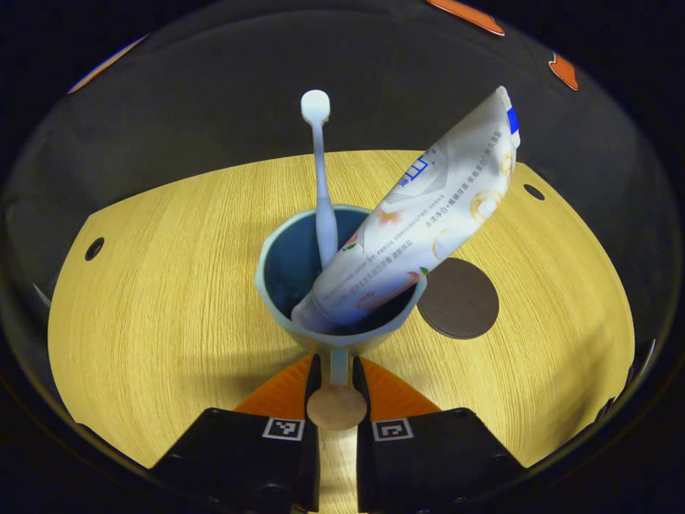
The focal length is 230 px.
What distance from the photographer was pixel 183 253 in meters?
0.260

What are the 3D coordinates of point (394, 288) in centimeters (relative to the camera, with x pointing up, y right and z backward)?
(-1.6, 2.4, -10.4)

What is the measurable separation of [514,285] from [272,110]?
461 millimetres

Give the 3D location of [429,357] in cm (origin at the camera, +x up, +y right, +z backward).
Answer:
(-10.6, 8.3, -18.5)

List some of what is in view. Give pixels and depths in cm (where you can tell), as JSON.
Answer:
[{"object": "toothbrush", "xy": [321, 179], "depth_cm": 14.5}, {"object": "coaster", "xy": [458, 298], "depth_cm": 22.3}, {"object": "toothpaste", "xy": [422, 221], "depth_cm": 8.7}, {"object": "cup", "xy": [286, 271]}, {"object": "bench", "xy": [165, 299], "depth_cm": 21.6}]

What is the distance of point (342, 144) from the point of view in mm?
385

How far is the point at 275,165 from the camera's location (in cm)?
37.6

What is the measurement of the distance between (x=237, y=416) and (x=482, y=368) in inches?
8.72

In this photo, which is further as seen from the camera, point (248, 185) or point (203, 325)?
point (248, 185)

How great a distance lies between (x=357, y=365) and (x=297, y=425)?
0.065 meters

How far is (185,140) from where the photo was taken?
0.279 meters

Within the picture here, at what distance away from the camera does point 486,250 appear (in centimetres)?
27.4

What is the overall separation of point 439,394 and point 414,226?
18.3 cm

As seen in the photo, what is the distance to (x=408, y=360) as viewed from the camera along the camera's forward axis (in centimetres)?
18.4

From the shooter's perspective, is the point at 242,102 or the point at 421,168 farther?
the point at 242,102

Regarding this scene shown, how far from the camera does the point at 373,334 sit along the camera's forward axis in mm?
101

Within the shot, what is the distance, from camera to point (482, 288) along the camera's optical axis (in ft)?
0.759

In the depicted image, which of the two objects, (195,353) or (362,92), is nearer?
(195,353)
